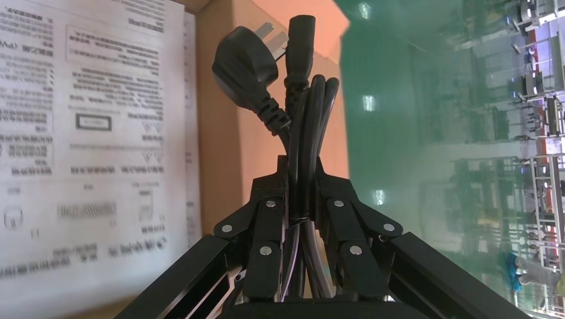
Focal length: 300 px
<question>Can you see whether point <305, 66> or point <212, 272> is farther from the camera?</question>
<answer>I'd go with point <305, 66>.</answer>
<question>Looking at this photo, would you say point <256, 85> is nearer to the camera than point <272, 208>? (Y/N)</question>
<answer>N</answer>
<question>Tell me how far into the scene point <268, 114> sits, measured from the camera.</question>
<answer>I'd say 14.4 centimetres.</answer>
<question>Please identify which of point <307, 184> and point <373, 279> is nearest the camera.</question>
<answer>It looks like point <373, 279> is nearer.</answer>
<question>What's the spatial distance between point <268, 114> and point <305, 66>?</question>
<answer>That's roughly 3.1 centimetres.</answer>
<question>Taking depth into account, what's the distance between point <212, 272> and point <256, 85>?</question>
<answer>About 9.1 centimetres, straight-line.</answer>
